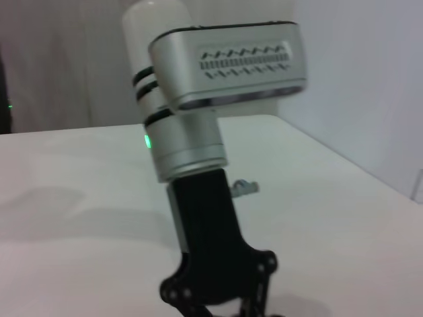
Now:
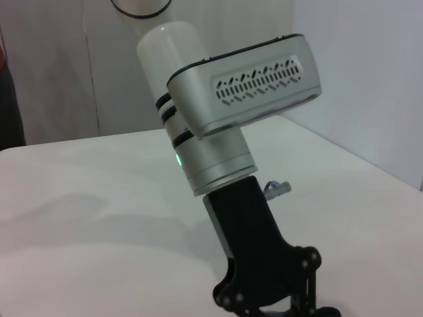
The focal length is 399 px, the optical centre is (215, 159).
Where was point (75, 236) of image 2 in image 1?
[54, 230]
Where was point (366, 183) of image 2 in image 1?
[358, 189]
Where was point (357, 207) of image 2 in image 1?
[347, 213]
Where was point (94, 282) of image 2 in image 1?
[70, 280]
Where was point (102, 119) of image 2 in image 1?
[94, 111]
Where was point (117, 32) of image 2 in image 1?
[113, 23]
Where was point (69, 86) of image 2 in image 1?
[61, 76]
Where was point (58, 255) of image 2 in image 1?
[34, 250]
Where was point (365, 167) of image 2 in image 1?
[357, 172]
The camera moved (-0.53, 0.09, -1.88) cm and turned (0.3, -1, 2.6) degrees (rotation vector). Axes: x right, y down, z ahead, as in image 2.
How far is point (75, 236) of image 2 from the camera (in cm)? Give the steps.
Match in image 1: (54, 230)
Lens distortion: small
With the camera's turn undone = (54, 230) rotated by (-0.3, 1, -2.6) degrees = (65, 239)
Disparity in x = 65 - 75 = -10 px
Pixels from centre = 65 - 215 = -150 px
Depth = (focal length * move right - pixels from centre * move ahead) / disparity = (399 * (-0.53) - (-150) * (-1.88)) / (-10) = (-211.47 - 282) / (-10) = -493.47 / (-10) = 49.3 cm
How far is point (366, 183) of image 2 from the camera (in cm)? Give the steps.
Match in image 1: (358, 189)
Lens distortion: small
With the camera's turn undone = (358, 189) rotated by (-0.3, 1, -2.6) degrees = (367, 185)
Disparity in y = 185 - 183 = 2 px, too small to triangulate
Depth: about 64.1 cm
